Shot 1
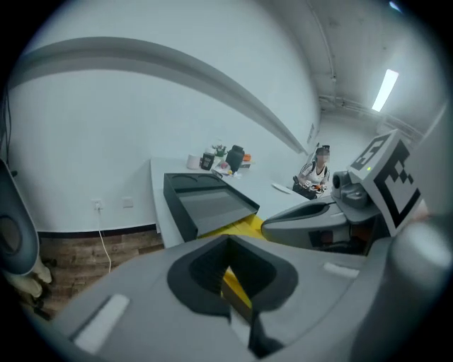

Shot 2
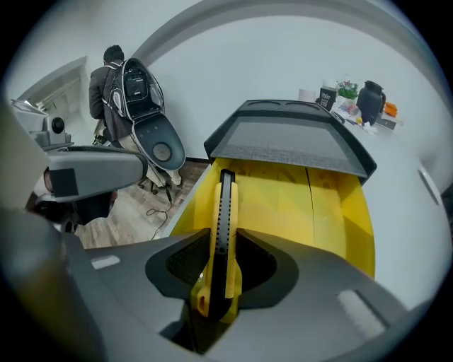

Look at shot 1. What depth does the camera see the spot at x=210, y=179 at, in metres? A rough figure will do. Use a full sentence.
Along the camera's viewing axis, the spot at x=210, y=179 is 0.4 m out.
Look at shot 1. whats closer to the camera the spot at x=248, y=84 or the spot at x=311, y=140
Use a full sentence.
The nearer to the camera, of the spot at x=248, y=84 and the spot at x=311, y=140, is the spot at x=248, y=84.
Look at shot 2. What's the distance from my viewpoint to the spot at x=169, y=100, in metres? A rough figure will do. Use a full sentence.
From the lens, the spot at x=169, y=100 is about 0.9 m away.
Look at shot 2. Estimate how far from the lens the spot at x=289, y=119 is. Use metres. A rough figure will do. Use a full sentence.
In camera coordinates, the spot at x=289, y=119 has a depth of 0.2 m.
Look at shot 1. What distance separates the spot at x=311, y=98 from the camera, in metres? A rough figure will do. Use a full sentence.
Relative to the camera, the spot at x=311, y=98 sits at a depth of 1.6 m.
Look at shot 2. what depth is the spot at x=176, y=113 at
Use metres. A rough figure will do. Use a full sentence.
The z-distance from the camera to the spot at x=176, y=113 is 1.0 m.
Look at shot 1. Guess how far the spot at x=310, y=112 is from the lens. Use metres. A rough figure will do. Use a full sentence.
From where the picture was taken, the spot at x=310, y=112 is about 1.8 m away.
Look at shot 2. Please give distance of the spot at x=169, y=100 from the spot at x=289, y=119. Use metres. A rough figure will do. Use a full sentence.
From the spot at x=169, y=100 to the spot at x=289, y=119 it is 1.3 m.
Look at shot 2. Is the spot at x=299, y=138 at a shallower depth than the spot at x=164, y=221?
yep
